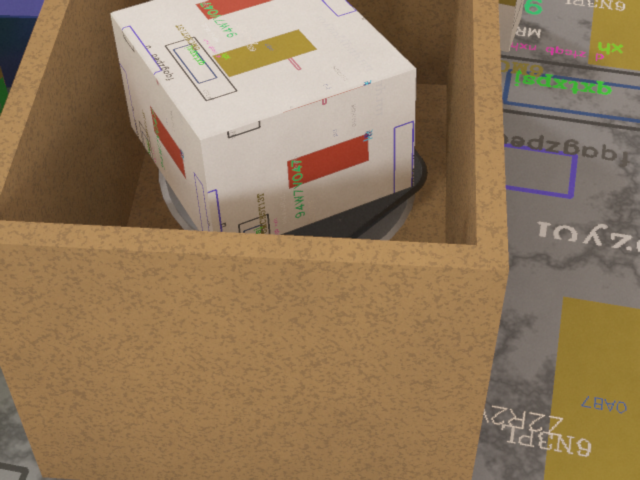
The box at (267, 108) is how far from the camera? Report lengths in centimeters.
43.9
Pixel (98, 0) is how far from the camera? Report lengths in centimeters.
56.0
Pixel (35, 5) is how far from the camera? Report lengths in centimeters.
69.2
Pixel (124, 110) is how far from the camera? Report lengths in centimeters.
62.6
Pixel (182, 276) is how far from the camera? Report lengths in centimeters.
42.3
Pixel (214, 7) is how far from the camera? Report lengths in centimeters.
49.3
